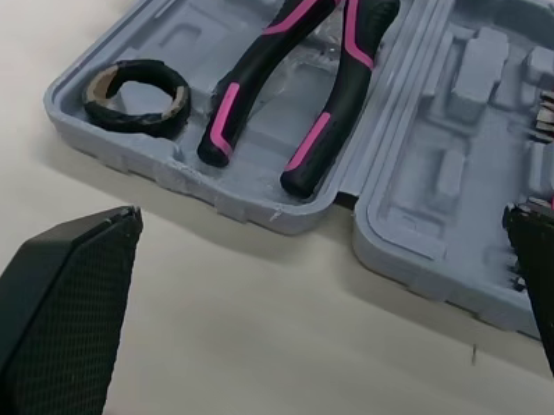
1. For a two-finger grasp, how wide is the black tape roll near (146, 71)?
Looks like 4.3 cm.
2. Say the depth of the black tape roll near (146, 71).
Approximately 23.3 cm.
